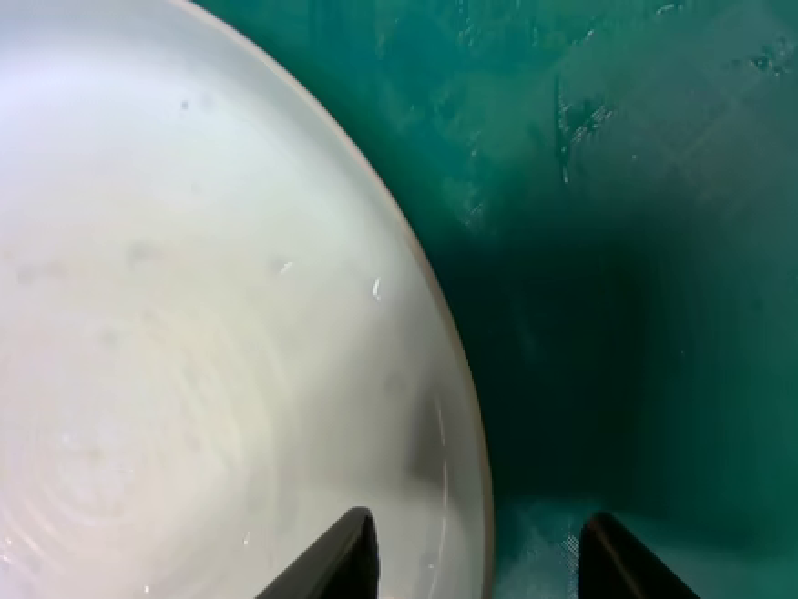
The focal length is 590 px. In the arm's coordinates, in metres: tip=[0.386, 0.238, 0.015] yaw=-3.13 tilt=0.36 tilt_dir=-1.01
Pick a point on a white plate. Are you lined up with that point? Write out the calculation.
White plate: pixel (150, 219)
Going straight down, the gripper lands at: (489, 507)
Error right in the picture ≈ -0.066 m
Error up in the picture ≈ 0.053 m
Picture right, in the arm's axes = (cos(yaw), sin(yaw)) = (cos(-3.13), sin(-3.13)) = (-1.000, -0.012)
Picture up, in the arm's axes = (-sin(yaw), cos(yaw)) = (0.012, -1.000)
Move = error right × picture right + error up × picture up = -0.066 × (-1.000, -0.012) + 0.053 × (0.012, -1.000) = (0.067, -0.052) m
Target = tip + move = (0.386, 0.238) + (0.067, -0.052) = (0.453, 0.186) m
Length of the move = √(0.067² + (-0.052)²) = 0.085 m
Lined up (within 0.02 m)? 0.085 ≥ 0.02, so no
